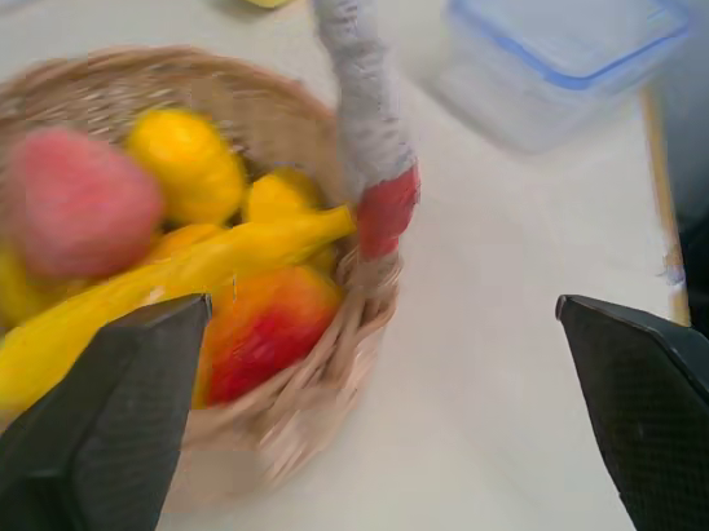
How far away does the point at 186,371 sit from the point where this was shot (centimeters)? A rough figure will do. I'd estimate 9 centimetres.
How far away does the point at 74,200 sit from the point where this was shot (centimeters)? A rough figure will do. I'd estimate 21 centimetres.
How far away does the point at 202,249 sit from the point where this was shot (centimeters)? A rough figure will do. I'd estimate 20 centimetres.
How far away does the point at 277,186 sit from the point where this was shot (centimeters)? A rough figure will do. I'd estimate 26 centimetres.
How far away does the point at 189,153 sit from the point where this was shot (centimeters)? A rough figure will do. I'd estimate 25 centimetres.
